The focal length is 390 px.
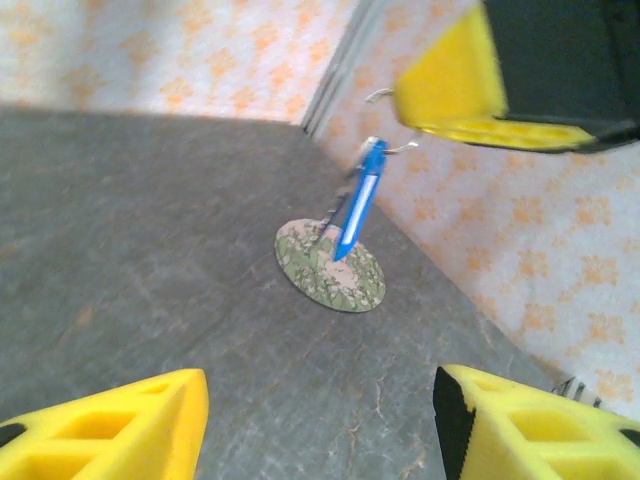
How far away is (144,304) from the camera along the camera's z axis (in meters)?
0.392

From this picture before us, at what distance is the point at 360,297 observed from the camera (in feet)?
1.800

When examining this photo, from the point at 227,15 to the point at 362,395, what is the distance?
1.975 ft

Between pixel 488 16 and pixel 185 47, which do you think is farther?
pixel 185 47

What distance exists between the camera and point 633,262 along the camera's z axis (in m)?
0.584

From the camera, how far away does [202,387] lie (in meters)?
0.092

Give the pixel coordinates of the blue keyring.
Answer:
(358, 200)

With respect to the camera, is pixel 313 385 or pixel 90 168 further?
pixel 90 168

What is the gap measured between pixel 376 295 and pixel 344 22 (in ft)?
1.872

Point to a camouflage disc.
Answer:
(330,265)

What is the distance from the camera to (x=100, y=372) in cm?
32.7

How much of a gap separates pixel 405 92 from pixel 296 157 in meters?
0.652

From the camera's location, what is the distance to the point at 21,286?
348 millimetres

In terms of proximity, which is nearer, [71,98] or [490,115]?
[490,115]

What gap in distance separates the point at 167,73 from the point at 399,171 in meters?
0.473

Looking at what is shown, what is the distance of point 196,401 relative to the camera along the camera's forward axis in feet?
0.291

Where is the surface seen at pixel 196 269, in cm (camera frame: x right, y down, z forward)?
(-13.7, 3.3, 45.5)

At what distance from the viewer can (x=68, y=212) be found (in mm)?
429

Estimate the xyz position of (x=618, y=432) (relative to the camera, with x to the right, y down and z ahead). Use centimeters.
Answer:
(4.7, 3.0, 6.1)
